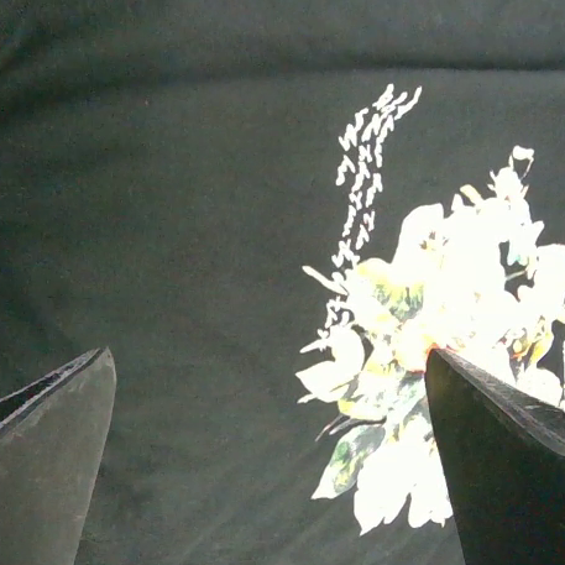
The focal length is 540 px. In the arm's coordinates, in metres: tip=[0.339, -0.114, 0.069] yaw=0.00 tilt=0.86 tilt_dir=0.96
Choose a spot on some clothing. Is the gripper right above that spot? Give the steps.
Clothing: at (270, 192)
Spot straight below the gripper: (185, 320)
Gap right in the picture ≈ 0.036 m
Gap up in the picture ≈ 0.046 m
Picture right, in the arm's axes = (cos(yaw), sin(yaw)) = (cos(0.00), sin(0.00)) = (1.000, 0.000)
Picture up, in the arm's axes = (-sin(yaw), cos(yaw)) = (0.000, 1.000)
Move = gap right · picture right + gap up · picture up = 0.036 · (1.000, 0.000) + 0.046 · (0.000, 1.000) = (0.036, 0.046) m
Target = tip + move = (0.339, -0.114) + (0.036, 0.046) = (0.375, -0.068) m
Distance to move = √(0.036² + 0.046²) = 0.058 m
Lined up (within 0.02 m)? 0.058 ≥ 0.02, so no
